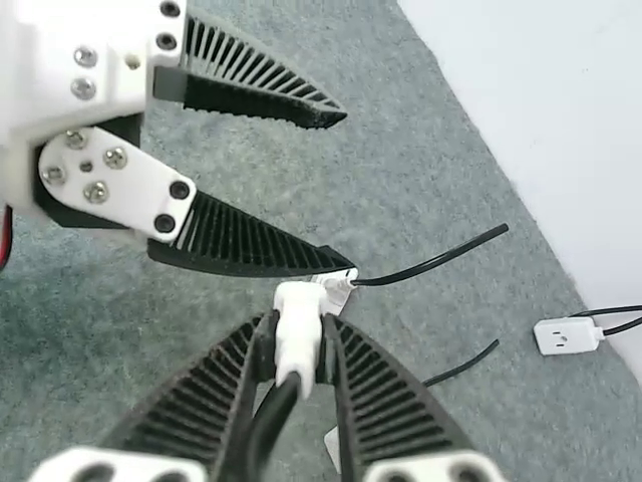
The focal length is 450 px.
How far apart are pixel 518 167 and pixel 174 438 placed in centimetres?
52.1

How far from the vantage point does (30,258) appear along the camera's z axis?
0.963 ft

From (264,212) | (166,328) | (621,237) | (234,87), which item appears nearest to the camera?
(234,87)

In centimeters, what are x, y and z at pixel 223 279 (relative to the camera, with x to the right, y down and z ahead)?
(-8.1, 2.8, 34.2)

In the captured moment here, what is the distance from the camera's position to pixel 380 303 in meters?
0.39

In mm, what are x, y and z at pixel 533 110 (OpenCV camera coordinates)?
(218, -141, 488)

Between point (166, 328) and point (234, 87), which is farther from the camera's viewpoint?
point (166, 328)

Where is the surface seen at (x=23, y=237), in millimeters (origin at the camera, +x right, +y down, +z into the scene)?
(-200, -3, 296)

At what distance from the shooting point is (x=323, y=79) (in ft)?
1.54

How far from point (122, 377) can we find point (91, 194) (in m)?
0.21

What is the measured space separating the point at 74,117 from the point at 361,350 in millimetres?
93

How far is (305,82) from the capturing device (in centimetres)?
15.8

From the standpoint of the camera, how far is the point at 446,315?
1.376 feet

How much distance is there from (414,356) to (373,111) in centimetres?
25.6

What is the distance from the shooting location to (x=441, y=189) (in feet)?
1.58

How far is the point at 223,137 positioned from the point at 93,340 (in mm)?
192

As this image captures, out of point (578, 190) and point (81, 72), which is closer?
point (81, 72)

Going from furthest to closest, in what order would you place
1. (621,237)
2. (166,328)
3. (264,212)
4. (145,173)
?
(621,237) → (264,212) → (166,328) → (145,173)

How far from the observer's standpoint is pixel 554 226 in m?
0.51

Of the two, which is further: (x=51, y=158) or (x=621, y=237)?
(x=621, y=237)

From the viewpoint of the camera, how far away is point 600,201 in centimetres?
46.4

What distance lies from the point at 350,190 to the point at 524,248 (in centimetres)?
21.5

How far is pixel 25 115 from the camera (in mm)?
110
